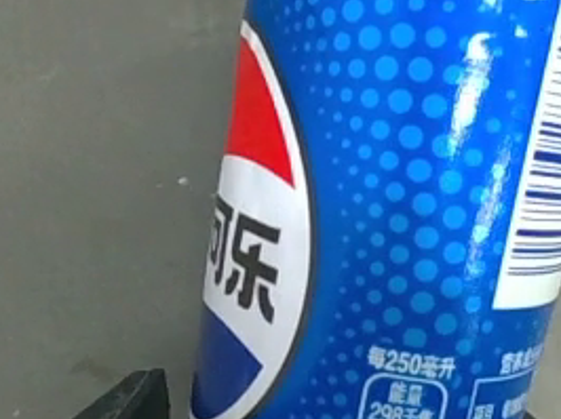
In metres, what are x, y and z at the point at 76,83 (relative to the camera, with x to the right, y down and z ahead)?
(-0.037, -0.023, 0.154)

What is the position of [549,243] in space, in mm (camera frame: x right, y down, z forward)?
(28, 4, 86)

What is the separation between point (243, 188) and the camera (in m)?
0.09

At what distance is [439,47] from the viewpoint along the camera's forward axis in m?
0.08

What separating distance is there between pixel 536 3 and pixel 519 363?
0.124 ft

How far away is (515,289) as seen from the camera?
0.278 feet

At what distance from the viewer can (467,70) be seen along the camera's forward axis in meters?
0.08

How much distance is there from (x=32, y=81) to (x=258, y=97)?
8.0 centimetres

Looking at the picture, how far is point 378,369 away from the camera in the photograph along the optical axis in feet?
0.27

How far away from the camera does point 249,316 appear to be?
8.9 centimetres

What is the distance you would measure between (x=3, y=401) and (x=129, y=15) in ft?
0.25

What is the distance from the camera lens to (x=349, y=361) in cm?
8.4

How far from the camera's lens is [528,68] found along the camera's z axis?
0.258ft

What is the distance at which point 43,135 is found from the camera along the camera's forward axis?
0.15m

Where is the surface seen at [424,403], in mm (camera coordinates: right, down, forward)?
(15, 20, 84)

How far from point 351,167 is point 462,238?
13mm
